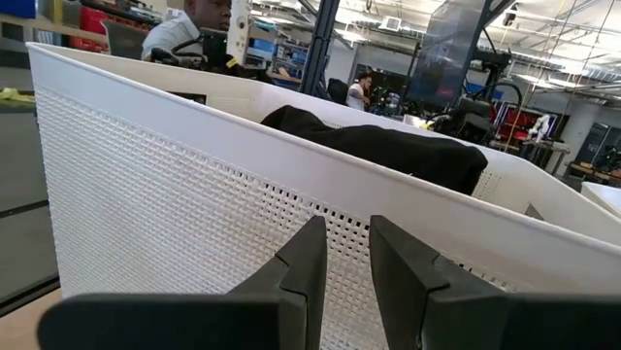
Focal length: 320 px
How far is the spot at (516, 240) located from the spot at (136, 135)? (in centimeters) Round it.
19 centimeters.
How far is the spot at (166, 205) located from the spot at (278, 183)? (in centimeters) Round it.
8 centimeters.
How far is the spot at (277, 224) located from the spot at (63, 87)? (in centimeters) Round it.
16 centimeters.
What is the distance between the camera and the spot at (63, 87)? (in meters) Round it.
0.19 meters.
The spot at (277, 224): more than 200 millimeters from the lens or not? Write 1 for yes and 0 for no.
0
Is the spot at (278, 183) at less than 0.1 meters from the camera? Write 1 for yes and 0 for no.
0
